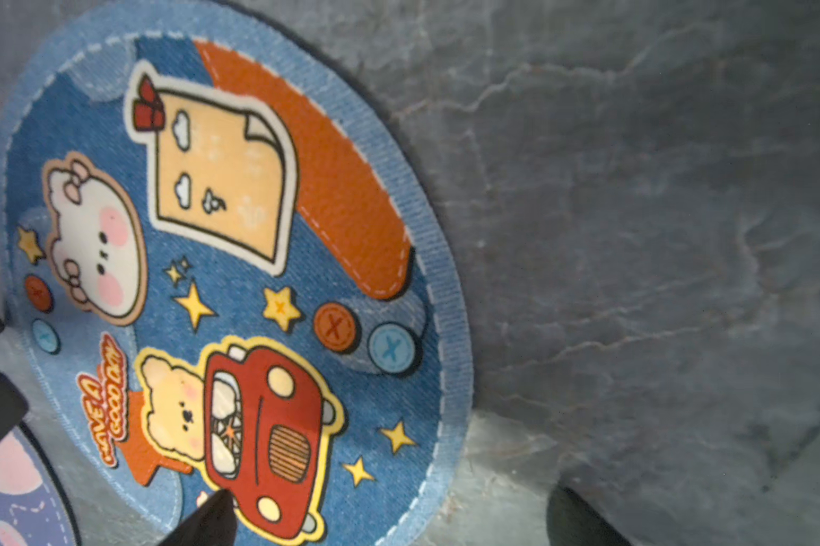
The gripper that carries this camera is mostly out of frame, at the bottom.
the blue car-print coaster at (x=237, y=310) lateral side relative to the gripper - left
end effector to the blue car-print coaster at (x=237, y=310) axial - 3 cm
